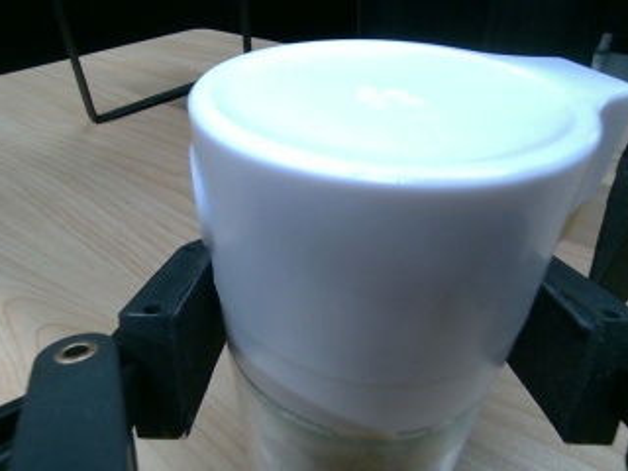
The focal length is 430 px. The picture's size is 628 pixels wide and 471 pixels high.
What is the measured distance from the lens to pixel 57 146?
38.7 cm

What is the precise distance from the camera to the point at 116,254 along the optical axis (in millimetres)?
274

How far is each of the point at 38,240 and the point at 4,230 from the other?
0.03 m

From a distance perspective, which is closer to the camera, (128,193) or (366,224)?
(366,224)

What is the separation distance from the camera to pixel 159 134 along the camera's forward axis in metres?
0.41

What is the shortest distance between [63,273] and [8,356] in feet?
0.19

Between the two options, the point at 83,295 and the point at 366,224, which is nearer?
the point at 366,224

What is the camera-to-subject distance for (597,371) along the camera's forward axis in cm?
6.7

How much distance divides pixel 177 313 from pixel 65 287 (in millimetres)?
221

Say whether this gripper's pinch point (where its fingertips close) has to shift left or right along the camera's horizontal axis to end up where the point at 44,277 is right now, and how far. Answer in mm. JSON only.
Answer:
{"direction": "left", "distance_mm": 172}

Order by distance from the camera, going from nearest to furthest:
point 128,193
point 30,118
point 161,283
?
point 161,283 < point 128,193 < point 30,118

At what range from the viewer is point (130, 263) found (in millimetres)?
267

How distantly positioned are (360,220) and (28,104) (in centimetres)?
53.5

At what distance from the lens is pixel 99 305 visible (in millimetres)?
239

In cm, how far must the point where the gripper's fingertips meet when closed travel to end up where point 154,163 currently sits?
30.2

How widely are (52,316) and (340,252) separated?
23.4cm

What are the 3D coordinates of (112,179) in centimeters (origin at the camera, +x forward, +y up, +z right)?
(34.6, 4.5, -16.2)

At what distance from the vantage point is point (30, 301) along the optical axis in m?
0.24

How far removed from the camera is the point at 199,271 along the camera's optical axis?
8.0cm

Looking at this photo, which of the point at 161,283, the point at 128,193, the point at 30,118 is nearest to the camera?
the point at 161,283

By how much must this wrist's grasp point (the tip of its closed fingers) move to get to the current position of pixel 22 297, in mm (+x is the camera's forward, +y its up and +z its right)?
(130, -28, -175)

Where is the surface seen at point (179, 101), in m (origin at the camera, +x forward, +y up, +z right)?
(0.487, 0.153, -0.152)

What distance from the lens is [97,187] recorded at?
0.34 meters

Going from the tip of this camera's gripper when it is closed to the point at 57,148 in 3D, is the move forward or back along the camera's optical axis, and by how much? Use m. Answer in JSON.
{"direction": "forward", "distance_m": 0.273}

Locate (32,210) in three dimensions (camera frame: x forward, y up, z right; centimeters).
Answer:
(30.9, 1.8, -20.3)

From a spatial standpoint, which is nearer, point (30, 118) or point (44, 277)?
point (44, 277)

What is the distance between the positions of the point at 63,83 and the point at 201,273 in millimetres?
556
